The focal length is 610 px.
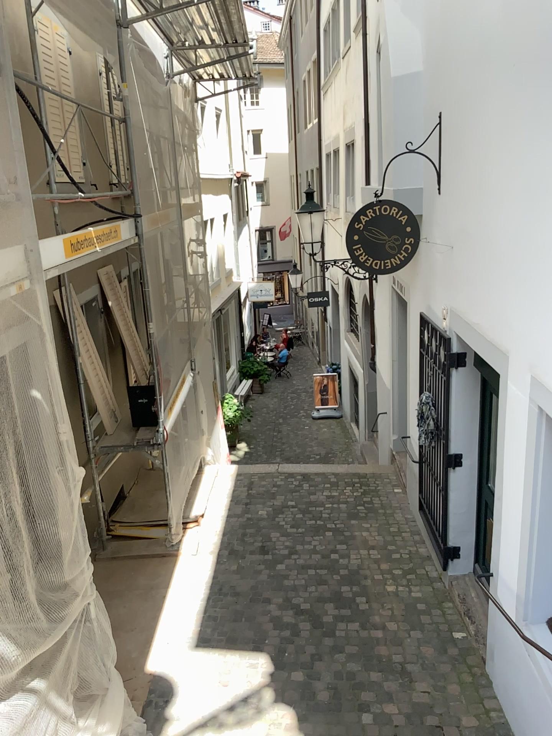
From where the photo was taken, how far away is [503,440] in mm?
3455

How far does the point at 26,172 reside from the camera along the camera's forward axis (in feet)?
9.12

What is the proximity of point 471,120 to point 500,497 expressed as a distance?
7.45 ft

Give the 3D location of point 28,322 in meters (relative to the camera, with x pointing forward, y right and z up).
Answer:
(2.76, -1.12, 0.20)

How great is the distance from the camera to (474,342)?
13.8 feet

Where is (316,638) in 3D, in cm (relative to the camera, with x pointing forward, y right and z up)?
(464, 30, -206)

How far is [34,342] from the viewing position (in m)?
2.80

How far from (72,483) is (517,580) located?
2443 mm

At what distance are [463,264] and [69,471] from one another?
9.21 ft

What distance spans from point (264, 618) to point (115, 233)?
3.20 meters

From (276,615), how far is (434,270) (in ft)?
10.0

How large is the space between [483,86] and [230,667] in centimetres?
410

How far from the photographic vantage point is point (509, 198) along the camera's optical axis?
319cm

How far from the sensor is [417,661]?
433 cm

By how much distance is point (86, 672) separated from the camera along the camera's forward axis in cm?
343

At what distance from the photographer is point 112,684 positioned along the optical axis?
3639 millimetres

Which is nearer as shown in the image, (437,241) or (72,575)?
(72,575)

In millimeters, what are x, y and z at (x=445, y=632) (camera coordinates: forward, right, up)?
(4672, 1282, -2029)

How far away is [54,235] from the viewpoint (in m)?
3.53
